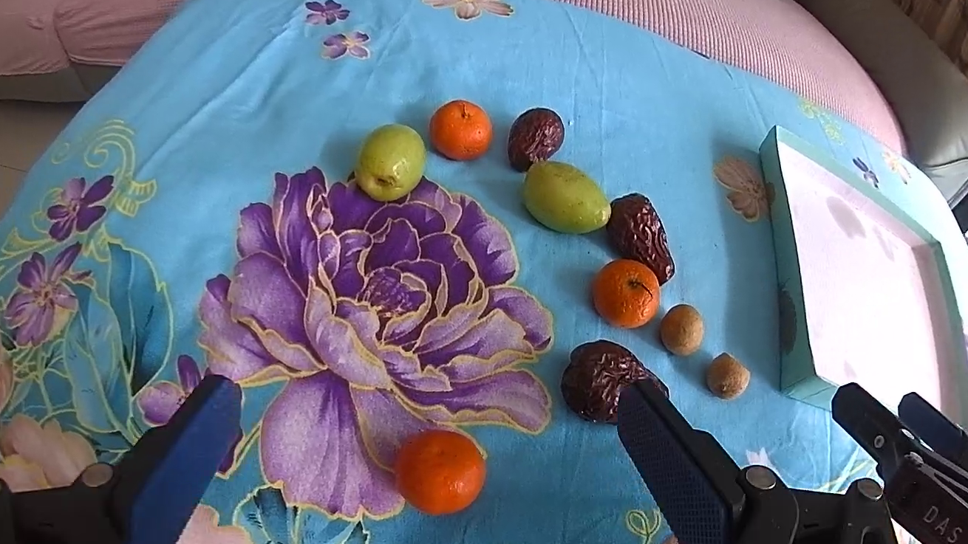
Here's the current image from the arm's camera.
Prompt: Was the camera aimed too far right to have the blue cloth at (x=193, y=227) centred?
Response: Yes

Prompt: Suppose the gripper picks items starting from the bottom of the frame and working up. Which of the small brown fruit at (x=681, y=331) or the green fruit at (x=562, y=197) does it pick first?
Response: The small brown fruit

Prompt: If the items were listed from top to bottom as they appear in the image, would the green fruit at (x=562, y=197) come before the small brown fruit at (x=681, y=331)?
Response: Yes

